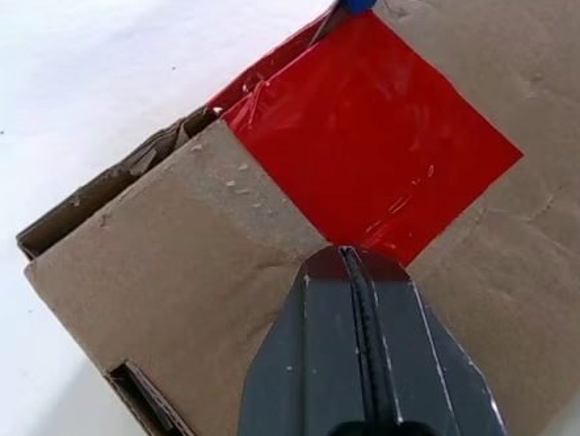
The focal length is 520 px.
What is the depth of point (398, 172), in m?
0.111
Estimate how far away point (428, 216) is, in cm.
10.8
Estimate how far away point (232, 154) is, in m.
0.110
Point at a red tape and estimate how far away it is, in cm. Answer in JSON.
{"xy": [369, 137], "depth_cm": 11.3}
